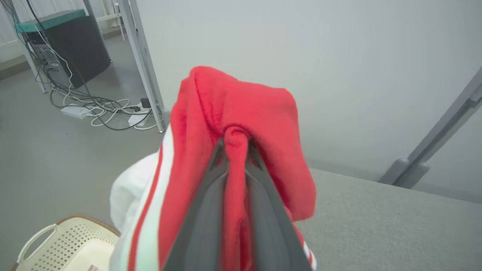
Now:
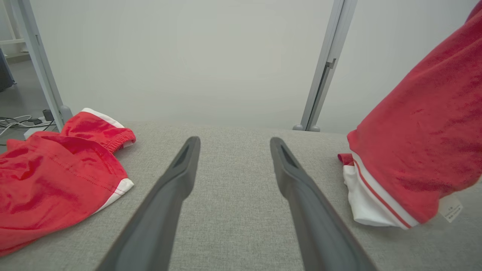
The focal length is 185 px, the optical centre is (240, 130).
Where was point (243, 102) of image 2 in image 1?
[342, 128]
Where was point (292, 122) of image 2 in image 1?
[396, 155]
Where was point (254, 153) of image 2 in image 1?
[387, 249]
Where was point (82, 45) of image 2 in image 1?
[185, 59]
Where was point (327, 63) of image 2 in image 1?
[470, 101]
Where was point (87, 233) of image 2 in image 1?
out of view
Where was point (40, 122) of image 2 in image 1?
[139, 109]
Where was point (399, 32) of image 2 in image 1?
out of view
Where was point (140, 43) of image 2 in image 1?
[242, 61]
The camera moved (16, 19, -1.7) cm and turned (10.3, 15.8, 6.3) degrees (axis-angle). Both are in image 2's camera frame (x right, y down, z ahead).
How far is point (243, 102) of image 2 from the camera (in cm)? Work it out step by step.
Match in image 1: (342, 128)
Lens distortion: small
Without the rotation = (342, 128) rotated by (-10.3, -15.8, -6.3) degrees = (285, 153)
Shift in y = 153 − 102 = 51 px
Pixels from centre = 153 − 130 = 23 px
Depth = (focal length × move down − pixels from centre × move ahead) / shift = (185 × 19 − 23 × (-1.7)) / 51 = (3515 − (-39.1)) / 51 = 3554.1 / 51 = 69.7 cm
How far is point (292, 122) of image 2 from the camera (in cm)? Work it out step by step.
Match in image 1: (396, 155)
Lens distortion: too large to triangulate
Estimated depth ≈ 74.9 cm
